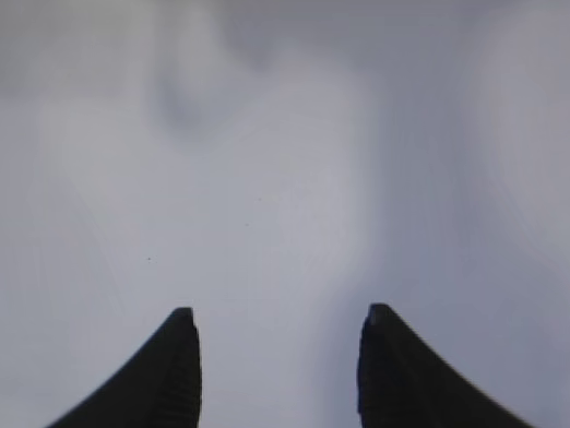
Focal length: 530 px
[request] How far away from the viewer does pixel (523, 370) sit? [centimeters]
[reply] 28.1
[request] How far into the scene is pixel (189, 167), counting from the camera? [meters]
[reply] 0.261
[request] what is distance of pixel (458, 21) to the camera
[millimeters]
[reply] 228
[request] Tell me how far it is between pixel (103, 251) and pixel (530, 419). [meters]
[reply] 0.244
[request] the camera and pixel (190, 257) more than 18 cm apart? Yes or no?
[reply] Yes
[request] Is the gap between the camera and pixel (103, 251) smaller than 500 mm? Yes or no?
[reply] Yes
